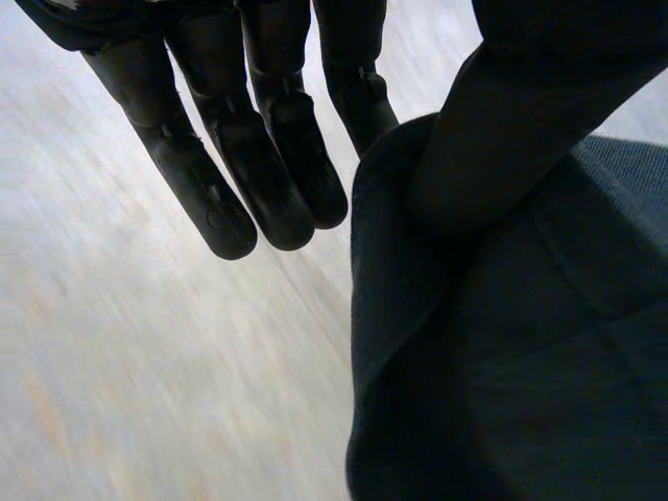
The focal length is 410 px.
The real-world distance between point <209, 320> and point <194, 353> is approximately 4.6 centimetres.
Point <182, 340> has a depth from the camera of 54.6 centimetres.
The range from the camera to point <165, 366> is 53.6 centimetres.
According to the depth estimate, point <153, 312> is 55.0 centimetres from the camera.
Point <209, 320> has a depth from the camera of 55.6 centimetres.
